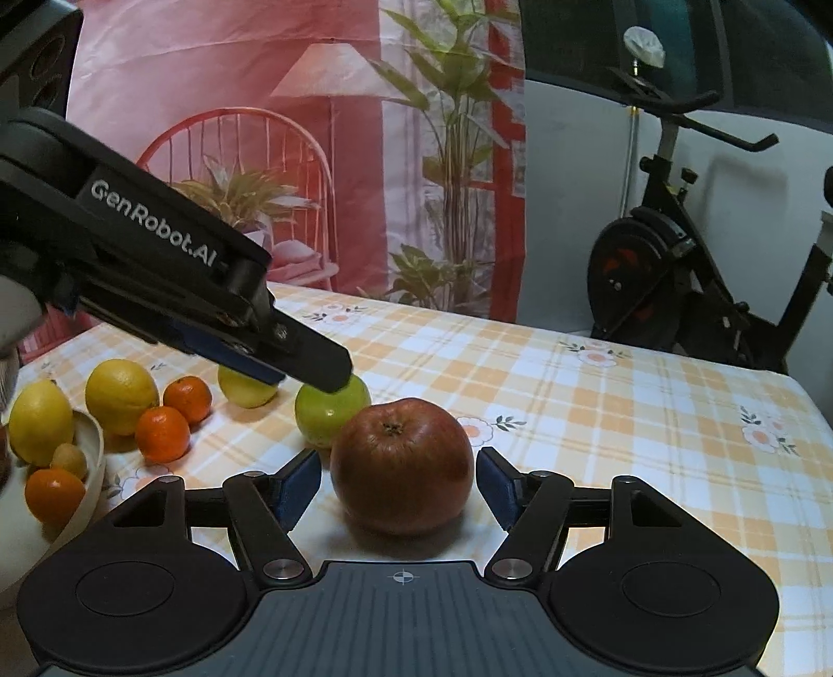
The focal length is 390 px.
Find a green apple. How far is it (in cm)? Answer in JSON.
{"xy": [333, 411], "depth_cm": 21.2}
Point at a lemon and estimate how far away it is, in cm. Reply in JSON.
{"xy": [122, 395], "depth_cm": 21.7}
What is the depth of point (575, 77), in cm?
114.1
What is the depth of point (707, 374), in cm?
28.4
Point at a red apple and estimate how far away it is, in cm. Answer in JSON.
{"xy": [402, 464], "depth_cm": 15.0}
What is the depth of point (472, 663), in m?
0.04
